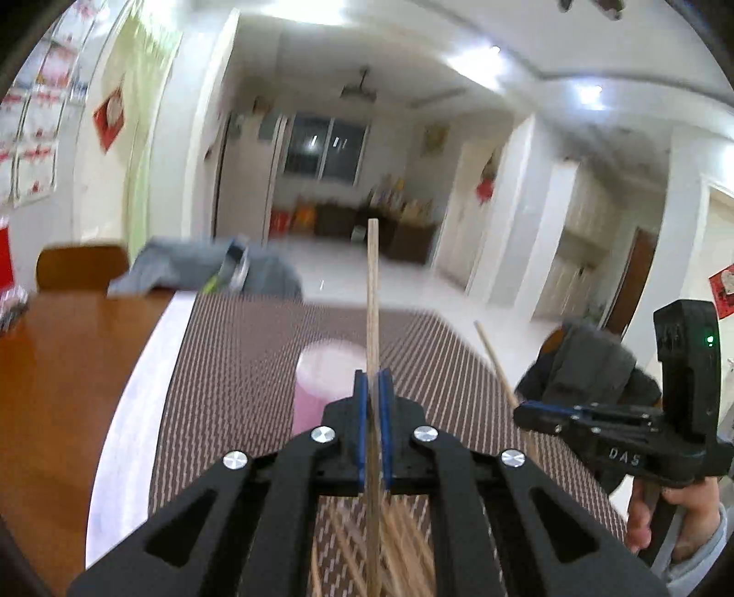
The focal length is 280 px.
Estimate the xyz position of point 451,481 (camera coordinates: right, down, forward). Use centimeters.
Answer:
(2.1, 4.5, 6.1)

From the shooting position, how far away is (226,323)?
46.5cm

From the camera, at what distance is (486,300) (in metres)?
3.010

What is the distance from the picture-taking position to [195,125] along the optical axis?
4.617 ft

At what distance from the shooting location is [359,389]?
11.1 centimetres

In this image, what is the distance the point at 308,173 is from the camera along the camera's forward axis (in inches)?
162.26

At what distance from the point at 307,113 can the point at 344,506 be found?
4808 millimetres

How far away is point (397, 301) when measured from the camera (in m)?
2.637

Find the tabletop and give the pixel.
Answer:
[69, 367]

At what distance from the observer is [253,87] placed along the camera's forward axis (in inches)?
117.92

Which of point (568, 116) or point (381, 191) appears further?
point (381, 191)

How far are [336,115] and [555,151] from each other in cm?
331.7

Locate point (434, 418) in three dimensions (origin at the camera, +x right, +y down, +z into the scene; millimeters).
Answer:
(92, 157, 371)

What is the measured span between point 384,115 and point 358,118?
44.1cm

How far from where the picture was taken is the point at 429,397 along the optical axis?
411 mm

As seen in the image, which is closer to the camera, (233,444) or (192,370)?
(233,444)

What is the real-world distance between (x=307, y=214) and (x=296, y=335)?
163.85 inches

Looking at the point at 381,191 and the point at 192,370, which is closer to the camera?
the point at 192,370
